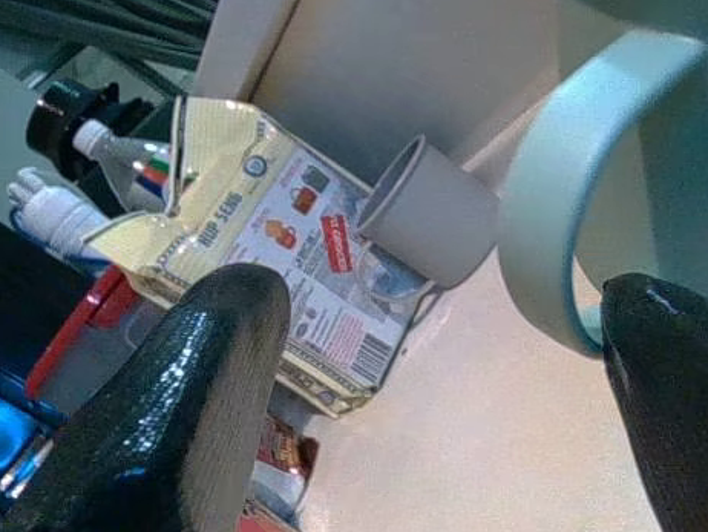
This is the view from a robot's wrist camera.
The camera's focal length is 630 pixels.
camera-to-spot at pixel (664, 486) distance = 8 cm
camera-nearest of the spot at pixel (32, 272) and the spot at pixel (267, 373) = The spot at pixel (267, 373)
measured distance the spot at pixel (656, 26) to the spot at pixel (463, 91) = 35 cm
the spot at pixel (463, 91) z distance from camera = 42 cm
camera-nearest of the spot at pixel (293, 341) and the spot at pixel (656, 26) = The spot at pixel (656, 26)
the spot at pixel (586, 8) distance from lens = 10 cm
